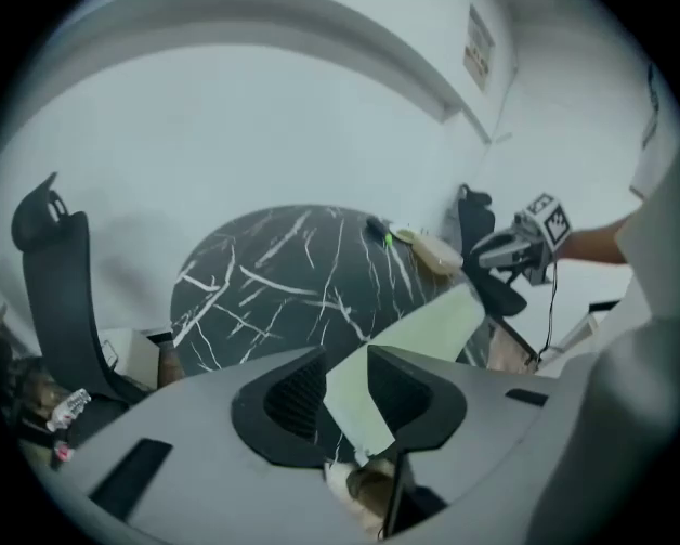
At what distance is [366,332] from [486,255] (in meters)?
0.257

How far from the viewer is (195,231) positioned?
0.548 m

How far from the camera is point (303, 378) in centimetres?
7.6

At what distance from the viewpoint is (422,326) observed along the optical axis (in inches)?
10.91

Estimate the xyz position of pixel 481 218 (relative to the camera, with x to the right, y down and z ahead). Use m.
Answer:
(1.180, -0.452, 1.067)

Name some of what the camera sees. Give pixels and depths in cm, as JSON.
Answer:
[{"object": "towel", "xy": [427, 329], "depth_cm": 27.1}]

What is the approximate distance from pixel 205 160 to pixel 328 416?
76.2cm

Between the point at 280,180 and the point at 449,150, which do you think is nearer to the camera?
the point at 280,180

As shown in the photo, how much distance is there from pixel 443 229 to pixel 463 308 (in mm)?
1300

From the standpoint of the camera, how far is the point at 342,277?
0.355 metres

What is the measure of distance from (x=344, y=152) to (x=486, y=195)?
1.367 metres

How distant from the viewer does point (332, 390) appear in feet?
0.589

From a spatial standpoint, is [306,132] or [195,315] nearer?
[195,315]

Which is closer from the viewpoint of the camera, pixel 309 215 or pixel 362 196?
pixel 309 215

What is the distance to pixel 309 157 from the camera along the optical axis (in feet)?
1.904

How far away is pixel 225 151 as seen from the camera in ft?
1.379

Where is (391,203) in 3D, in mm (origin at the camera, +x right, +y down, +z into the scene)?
(315, -427, 929)

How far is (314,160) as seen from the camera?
1.967 feet
